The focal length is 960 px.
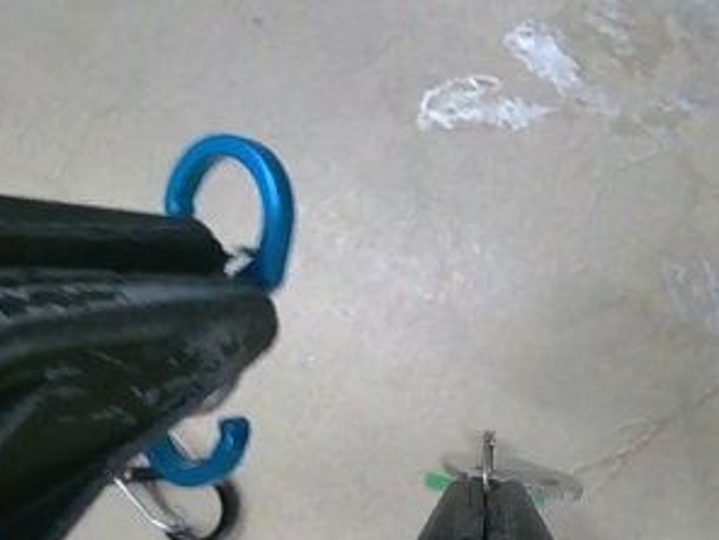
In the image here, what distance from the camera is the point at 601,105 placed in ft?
0.759

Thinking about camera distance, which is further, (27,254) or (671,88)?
(671,88)

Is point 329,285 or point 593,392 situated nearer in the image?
point 593,392

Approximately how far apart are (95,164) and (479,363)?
4.88 inches

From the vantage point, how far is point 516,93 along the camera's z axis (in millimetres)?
240

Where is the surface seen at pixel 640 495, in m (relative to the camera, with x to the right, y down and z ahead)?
(0.067, 0.053, 0.218)

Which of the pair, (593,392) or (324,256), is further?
(324,256)

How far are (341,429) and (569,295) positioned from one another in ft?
0.225

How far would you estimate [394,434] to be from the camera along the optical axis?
0.796 feet

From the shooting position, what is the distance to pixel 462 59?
0.246 m

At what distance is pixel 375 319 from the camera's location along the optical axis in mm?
248

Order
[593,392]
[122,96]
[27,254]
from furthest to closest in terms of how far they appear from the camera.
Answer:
1. [122,96]
2. [593,392]
3. [27,254]

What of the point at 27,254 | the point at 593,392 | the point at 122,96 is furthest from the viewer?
the point at 122,96

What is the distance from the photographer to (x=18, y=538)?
0.118 metres

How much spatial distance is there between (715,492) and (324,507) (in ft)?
0.328

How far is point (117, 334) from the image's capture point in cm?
11.3

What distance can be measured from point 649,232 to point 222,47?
0.125 metres

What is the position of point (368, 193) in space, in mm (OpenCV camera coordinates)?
(3, -19, 252)

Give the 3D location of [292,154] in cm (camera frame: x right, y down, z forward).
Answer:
(-1.7, -2.9, 26.1)

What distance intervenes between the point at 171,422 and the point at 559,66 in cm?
14.6

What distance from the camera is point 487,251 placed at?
0.782 feet

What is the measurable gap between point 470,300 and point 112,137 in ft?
0.371

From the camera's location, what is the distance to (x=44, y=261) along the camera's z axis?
11.5 centimetres
